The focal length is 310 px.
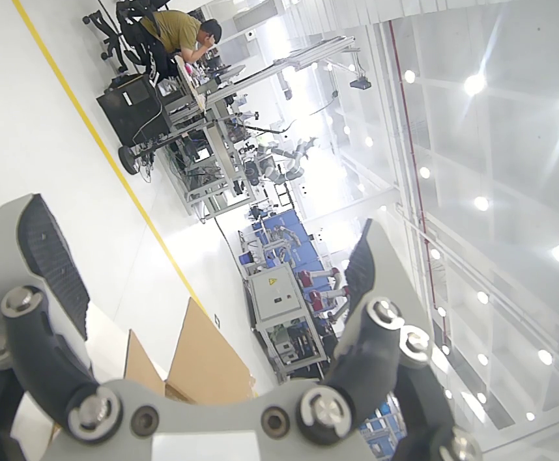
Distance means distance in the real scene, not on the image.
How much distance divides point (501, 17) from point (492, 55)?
0.50 meters

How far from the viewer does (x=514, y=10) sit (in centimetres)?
352.6

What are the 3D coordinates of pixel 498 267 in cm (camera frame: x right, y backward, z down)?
(349.6, -563.6, 59.2)

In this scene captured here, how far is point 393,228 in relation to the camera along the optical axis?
25.158 ft

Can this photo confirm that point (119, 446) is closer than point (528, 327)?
Yes

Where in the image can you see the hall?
(276,126)

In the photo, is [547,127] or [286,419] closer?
[286,419]

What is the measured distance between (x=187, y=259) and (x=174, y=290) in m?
0.64

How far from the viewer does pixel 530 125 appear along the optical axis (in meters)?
4.17

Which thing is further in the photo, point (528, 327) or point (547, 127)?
point (528, 327)

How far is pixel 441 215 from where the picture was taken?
651.3 centimetres

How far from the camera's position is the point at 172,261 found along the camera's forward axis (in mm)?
2843

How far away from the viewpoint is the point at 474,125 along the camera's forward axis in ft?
16.38

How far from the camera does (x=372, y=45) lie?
216.37 inches

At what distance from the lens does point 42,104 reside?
156.8 centimetres

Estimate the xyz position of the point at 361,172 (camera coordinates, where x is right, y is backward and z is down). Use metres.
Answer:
(1.885, -7.579, -1.344)

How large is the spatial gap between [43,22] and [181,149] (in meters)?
2.23

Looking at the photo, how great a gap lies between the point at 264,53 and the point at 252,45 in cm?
32.1
